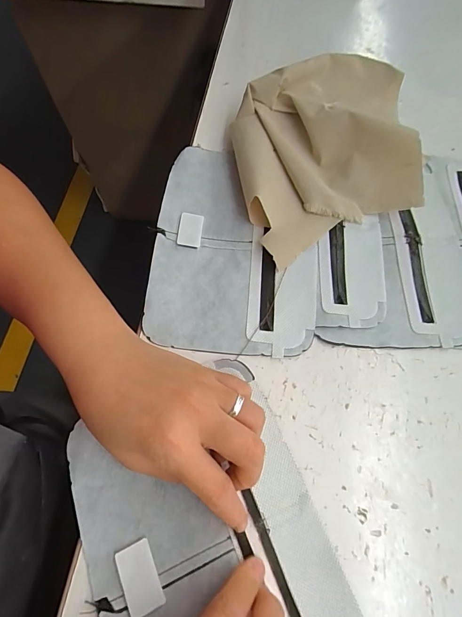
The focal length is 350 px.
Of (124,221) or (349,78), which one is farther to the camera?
(124,221)

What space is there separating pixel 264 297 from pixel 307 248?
0.182 feet

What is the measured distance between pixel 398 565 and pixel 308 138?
0.33 m

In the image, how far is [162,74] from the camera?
0.74 meters

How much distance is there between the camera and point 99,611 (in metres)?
0.19

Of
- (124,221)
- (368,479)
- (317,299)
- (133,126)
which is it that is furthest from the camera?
(124,221)

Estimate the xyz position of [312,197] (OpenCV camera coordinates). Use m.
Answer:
(0.068, -0.094, 0.292)

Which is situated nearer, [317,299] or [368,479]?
[368,479]

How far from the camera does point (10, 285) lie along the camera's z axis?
23.0 centimetres

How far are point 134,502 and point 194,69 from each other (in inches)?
30.38

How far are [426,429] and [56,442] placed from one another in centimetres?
32.7

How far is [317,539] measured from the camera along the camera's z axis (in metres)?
0.20

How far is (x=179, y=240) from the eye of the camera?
11.09 inches

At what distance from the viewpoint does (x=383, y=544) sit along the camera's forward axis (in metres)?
0.21

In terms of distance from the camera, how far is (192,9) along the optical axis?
0.56 m

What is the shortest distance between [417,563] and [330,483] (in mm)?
62

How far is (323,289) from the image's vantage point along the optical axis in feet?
0.89

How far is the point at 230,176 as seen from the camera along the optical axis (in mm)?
317

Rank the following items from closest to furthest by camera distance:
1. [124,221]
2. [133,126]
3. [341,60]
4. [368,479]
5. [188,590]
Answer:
1. [188,590]
2. [368,479]
3. [341,60]
4. [133,126]
5. [124,221]

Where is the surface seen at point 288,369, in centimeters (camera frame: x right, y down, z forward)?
(4.2, 4.4, 24.9)

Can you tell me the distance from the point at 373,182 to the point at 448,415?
19.4cm

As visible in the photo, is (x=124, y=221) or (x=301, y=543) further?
(x=124, y=221)

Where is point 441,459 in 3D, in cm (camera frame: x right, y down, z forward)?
(13.8, 9.9, 22.7)
